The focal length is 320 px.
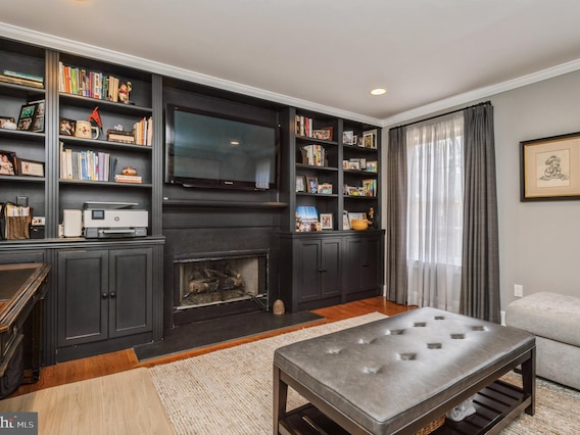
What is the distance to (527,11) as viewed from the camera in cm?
206

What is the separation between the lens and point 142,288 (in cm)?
273

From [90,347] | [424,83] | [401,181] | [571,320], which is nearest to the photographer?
[571,320]

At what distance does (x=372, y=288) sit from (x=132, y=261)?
122 inches

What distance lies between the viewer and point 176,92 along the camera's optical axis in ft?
10.5

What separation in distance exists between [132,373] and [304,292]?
1.98 meters

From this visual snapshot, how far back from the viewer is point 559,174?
282cm

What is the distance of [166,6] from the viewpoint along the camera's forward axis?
6.81 ft

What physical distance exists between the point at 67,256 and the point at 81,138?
3.10ft

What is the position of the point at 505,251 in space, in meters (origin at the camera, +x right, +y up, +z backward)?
(2.19, -0.35, -3.18)

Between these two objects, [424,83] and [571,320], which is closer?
[571,320]

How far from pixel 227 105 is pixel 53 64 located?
5.06 ft

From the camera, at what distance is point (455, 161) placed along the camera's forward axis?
361 centimetres

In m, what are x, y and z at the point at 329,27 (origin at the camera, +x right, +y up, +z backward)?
(0.28, 1.37, -2.28)

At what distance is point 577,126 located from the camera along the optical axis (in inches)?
107

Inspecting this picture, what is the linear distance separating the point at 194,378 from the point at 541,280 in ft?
10.3

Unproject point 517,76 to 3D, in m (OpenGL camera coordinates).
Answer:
(2.19, 1.36, -3.02)

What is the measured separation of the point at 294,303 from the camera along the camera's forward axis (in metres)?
3.65

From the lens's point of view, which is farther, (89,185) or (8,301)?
(89,185)

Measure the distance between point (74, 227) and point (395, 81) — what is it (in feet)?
10.5

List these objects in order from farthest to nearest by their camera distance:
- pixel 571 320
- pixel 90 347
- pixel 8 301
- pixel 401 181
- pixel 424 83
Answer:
1. pixel 401 181
2. pixel 424 83
3. pixel 90 347
4. pixel 571 320
5. pixel 8 301

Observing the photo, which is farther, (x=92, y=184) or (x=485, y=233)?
(x=485, y=233)

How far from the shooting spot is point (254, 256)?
3723mm
